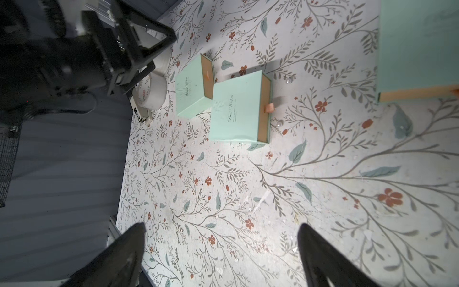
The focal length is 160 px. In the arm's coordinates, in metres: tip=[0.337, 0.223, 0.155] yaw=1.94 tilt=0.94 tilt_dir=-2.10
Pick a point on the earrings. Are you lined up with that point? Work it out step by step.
Earrings: at (278, 122)
Where the gripper would land if it went straight down: (298, 205)
Gap right in the image ≈ -0.013 m
Gap up in the image ≈ 0.102 m
Image right, in the arm's axes = (cos(yaw), sin(yaw)) = (cos(1.94), sin(1.94)) = (-0.361, 0.933)
Image up, in the arm's axes = (-sin(yaw), cos(yaw)) = (-0.933, -0.361)
Move = gap right · image right + gap up · image up = -0.013 · (-0.361, 0.933) + 0.102 · (-0.933, -0.361) = (-0.090, -0.049) m
Target = tip + move = (0.337, 0.223) + (-0.090, -0.049) = (0.247, 0.174) m
Distance to move = √((-0.090)² + (-0.049)²) = 0.102 m
Lined up (within 0.02 m)? 0.102 ≥ 0.02, so no
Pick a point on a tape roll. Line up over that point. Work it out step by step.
Tape roll: at (151, 94)
Where the gripper would land if it went straight down: (298, 205)
Gap right in the image ≈ -0.335 m
Gap up in the image ≈ 0.234 m
Image right, in the arm's axes = (cos(yaw), sin(yaw)) = (cos(1.94), sin(1.94)) = (-0.361, 0.933)
Image up, in the arm's axes = (-sin(yaw), cos(yaw)) = (-0.933, -0.361)
Move = gap right · image right + gap up · image up = -0.335 · (-0.361, 0.933) + 0.234 · (-0.933, -0.361) = (-0.097, -0.397) m
Target = tip + move = (0.337, 0.223) + (-0.097, -0.397) = (0.240, -0.174) m
Distance to move = √((-0.097)² + (-0.397)²) = 0.409 m
Already lined up (within 0.02 m)? 0.409 ≥ 0.02, so no
